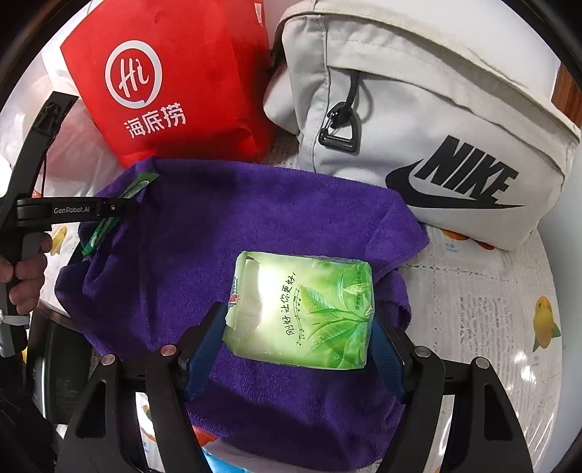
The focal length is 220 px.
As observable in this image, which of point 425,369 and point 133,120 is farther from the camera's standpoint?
point 133,120

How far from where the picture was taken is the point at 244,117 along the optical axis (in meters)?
0.188

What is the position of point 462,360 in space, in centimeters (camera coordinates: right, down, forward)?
(13.4, 9.1, 12.6)

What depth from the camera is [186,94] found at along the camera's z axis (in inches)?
6.18

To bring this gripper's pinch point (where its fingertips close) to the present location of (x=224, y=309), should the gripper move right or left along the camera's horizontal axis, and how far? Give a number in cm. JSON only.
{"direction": "left", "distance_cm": 3.5}

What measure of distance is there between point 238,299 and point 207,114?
0.598 ft

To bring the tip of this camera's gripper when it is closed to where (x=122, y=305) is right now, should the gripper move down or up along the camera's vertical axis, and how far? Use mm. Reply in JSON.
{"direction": "down", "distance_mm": 20}

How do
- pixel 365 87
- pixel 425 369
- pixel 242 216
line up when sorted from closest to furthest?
1. pixel 425 369
2. pixel 365 87
3. pixel 242 216

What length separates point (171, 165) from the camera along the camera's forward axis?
0.719 feet

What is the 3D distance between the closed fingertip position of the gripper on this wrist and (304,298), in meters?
0.031

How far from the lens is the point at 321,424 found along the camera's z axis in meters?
0.112

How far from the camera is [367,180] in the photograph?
0.177 m

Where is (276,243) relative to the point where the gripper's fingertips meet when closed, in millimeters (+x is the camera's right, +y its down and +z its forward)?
(-17, -40, 59)

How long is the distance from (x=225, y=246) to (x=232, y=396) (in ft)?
0.409

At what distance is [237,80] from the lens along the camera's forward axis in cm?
15.3

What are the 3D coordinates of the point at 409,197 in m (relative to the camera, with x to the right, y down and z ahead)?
(0.093, -0.041, 0.164)

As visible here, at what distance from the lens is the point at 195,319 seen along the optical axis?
158 millimetres

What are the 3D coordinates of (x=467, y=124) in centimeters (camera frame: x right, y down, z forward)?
(12.2, -8.7, 10.5)

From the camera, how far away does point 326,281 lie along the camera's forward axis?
0.105 metres

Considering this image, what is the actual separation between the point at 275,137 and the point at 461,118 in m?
0.225

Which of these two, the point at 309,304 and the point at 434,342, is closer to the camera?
the point at 309,304

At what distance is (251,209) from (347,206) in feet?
0.295

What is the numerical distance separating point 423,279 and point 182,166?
0.268 m

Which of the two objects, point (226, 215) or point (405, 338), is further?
point (226, 215)

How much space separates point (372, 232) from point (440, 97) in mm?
118

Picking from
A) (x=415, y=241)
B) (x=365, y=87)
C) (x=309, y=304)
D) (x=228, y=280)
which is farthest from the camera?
(x=228, y=280)

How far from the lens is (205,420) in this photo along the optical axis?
0.108m
